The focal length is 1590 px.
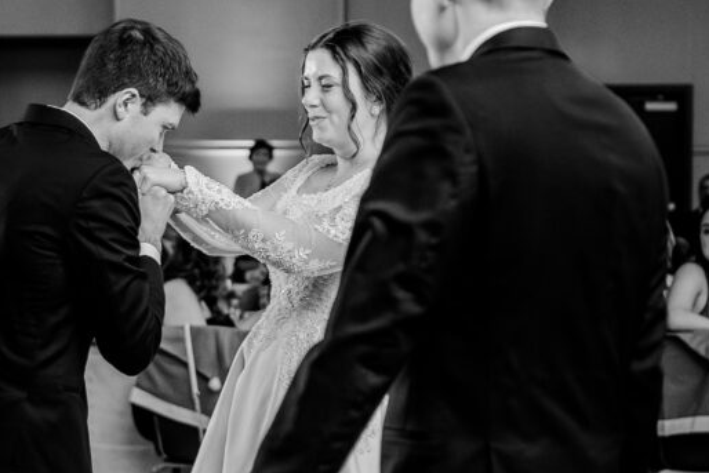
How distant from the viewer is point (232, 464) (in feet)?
10.2

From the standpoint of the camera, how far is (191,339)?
17.1 feet

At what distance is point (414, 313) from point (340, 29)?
5.31 feet

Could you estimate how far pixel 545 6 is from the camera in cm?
182

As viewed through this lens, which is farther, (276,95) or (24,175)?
(276,95)

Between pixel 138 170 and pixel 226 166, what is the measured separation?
369 inches

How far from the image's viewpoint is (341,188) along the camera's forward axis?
3.18 metres

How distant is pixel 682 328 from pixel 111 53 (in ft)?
11.4

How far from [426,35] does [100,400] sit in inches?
160

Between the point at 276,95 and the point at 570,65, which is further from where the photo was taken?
the point at 276,95

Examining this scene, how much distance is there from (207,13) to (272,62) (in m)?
0.61

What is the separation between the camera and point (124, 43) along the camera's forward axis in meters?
2.53

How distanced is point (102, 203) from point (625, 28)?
11.0 meters

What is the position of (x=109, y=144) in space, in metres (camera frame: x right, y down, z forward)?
(-0.39, -0.15, 2.53)

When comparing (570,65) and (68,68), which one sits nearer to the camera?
(570,65)

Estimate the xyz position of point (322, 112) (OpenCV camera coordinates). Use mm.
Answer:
(-64, -246, 3152)

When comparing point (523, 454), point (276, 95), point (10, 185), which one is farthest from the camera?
point (276, 95)

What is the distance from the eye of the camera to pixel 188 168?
10.1ft

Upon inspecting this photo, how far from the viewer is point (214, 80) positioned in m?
11.9

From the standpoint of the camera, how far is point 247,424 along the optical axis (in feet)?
10.3

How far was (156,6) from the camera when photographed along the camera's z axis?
39.2 ft

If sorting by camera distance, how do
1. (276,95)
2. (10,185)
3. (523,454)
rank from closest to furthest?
(523,454), (10,185), (276,95)

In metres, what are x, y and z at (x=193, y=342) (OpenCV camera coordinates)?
(-0.53, 0.35, 5.24)
